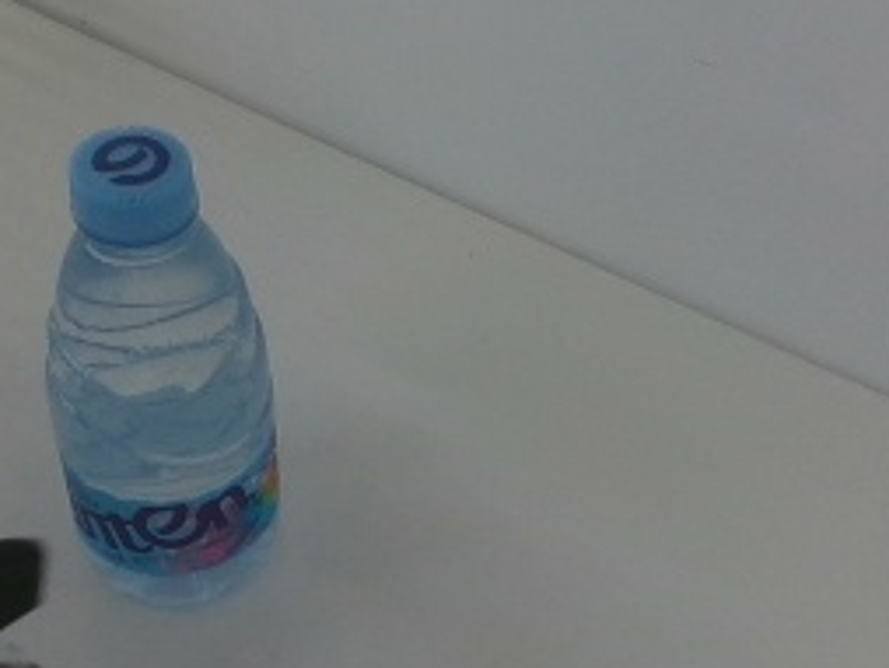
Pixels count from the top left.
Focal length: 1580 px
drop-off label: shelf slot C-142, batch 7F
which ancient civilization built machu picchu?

the inca

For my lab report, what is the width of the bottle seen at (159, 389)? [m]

0.061 metres

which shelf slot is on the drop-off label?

the shelf slot is C-142.

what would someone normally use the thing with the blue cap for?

holding drinking water

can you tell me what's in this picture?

a small clear plastic bottle with a blue cap and a colorful label stands on a pale surface next to a light wall, with a bit of something dark at the left edge.

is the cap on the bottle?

yes, it is

